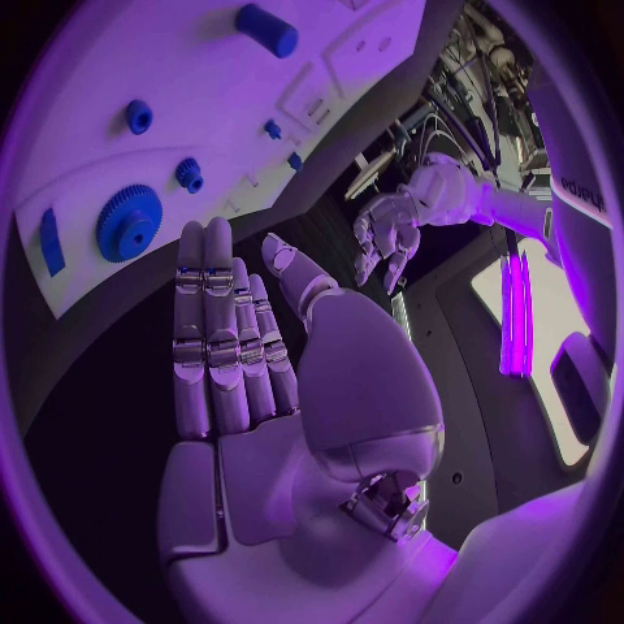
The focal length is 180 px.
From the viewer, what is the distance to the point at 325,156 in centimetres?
37.2

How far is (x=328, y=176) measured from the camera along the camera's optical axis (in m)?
0.549

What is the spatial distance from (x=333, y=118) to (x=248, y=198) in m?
0.184

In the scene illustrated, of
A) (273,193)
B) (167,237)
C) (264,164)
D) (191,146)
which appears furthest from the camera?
(273,193)

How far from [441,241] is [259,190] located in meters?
3.294

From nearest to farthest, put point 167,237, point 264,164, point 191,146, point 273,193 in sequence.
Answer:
1. point 191,146
2. point 167,237
3. point 264,164
4. point 273,193

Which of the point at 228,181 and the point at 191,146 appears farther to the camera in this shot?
the point at 228,181

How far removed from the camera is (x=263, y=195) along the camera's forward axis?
30.0 cm

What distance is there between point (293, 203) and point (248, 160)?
35.4cm

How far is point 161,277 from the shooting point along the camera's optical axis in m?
0.212

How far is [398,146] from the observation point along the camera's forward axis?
1.033m

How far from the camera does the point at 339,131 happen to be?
0.296 metres

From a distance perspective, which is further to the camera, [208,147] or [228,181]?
[228,181]

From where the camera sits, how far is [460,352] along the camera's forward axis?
143.1 centimetres

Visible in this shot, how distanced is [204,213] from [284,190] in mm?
222

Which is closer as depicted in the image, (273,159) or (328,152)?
(273,159)

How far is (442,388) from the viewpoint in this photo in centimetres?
139.3

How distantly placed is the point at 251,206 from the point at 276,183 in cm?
5.9

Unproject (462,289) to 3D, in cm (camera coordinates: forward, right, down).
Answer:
(185.9, 214.9, -25.1)

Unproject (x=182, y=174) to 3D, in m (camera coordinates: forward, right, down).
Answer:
(0.111, -0.107, -0.095)

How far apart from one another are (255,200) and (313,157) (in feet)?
0.520

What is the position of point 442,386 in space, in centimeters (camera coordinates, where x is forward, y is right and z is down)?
(140.0, 137.1, 60.8)

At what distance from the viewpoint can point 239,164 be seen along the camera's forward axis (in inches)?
6.95
